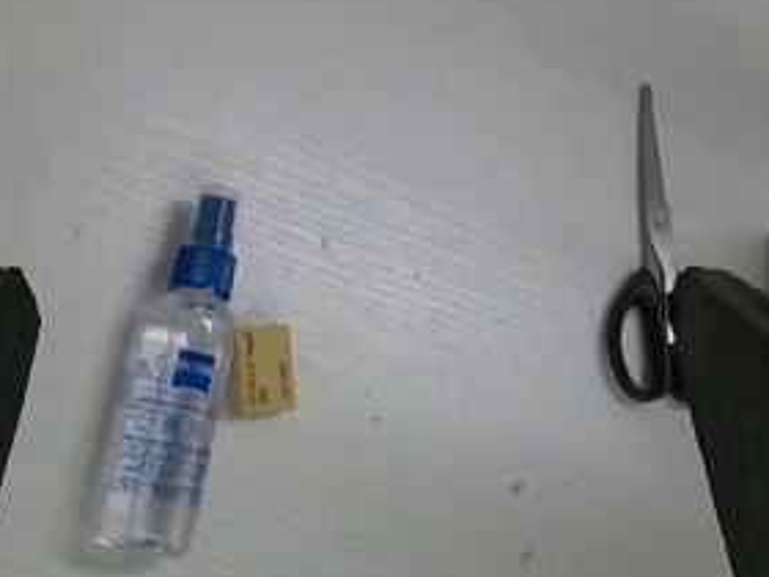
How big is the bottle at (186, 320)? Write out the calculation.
True span ≈ 12.8 cm
Edges: (134, 549), (217, 188)
Span in the image = sqrt((217 - 134)^2 + (549 - 188)^2) = 370 px
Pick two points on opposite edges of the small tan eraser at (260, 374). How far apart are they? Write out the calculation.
True span ≈ 3.2 cm
Edges: (257, 325), (264, 413)
Span in the image = sqrt((264 - 257)^2 + (413 - 325)^2) = 88 px
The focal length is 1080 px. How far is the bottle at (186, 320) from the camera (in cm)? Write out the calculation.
Depth = focal length * true span / span in the image = 1080 * 12.8 / 370 = 37.4 cm
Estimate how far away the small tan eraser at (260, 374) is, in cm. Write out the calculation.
Depth = focal length * true span / span in the image = 1080 * 3.2 / 88 = 39.3 cm
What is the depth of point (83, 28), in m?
0.410
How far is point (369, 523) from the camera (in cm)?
41.4
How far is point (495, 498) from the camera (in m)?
0.442
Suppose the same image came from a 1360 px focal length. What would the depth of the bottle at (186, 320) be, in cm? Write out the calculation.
Depth = focal length * true span / span in the image = 1360 * 12.8 / 370 = 47.0 cm
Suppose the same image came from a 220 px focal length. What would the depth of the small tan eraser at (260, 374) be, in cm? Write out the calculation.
Depth = focal length * true span / span in the image = 220 * 3.2 / 88 = 8.0 cm
